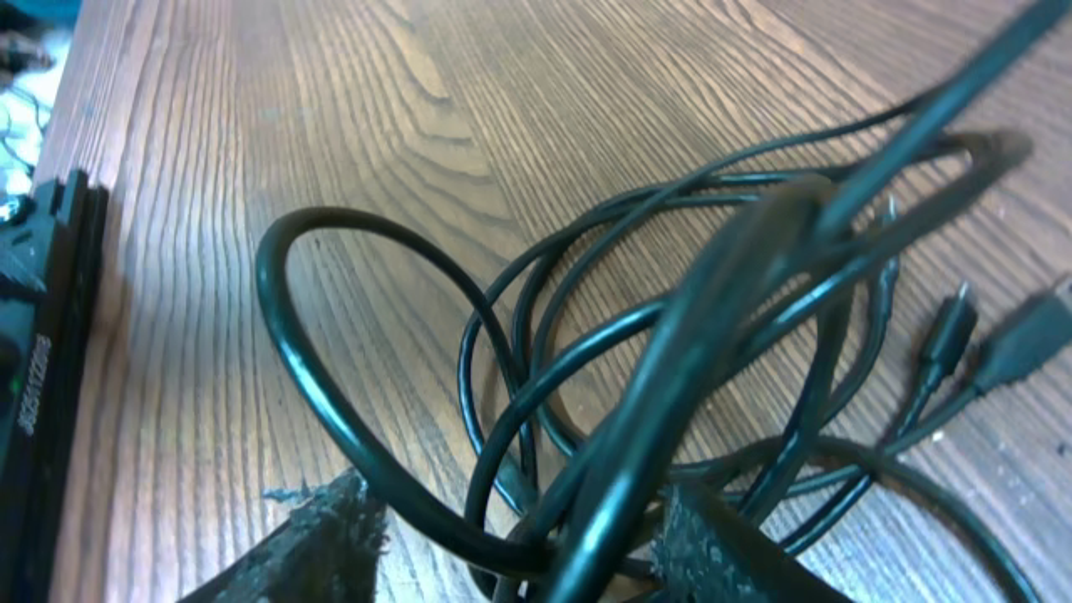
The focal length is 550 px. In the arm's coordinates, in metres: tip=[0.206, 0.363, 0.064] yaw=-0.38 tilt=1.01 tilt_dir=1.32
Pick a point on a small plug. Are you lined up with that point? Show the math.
Small plug: pixel (1029, 337)
Where the gripper would land if lowered vertically: (584, 557)
Error right in the picture: about 0.131 m
Error up in the picture: about 0.052 m
Picture right, in the arm's axes = (cos(yaw), sin(yaw)) = (cos(-0.38), sin(-0.38)) = (0.929, -0.371)
Picture up, in the arm's axes = (-sin(yaw), cos(yaw)) = (0.371, 0.929)
Move = error right * picture right + error up * picture up = 0.131 * (0.929, -0.371) + 0.052 * (0.371, 0.929) = (0.141, 0.000) m
Target = tip + move = (0.206, 0.363) + (0.141, 0.000) = (0.347, 0.363) m
Distance to move = sqrt(0.141^2 + 0.000^2) = 0.141 m
Lined up (within 0.02 m)? 0.141 >= 0.02, so no
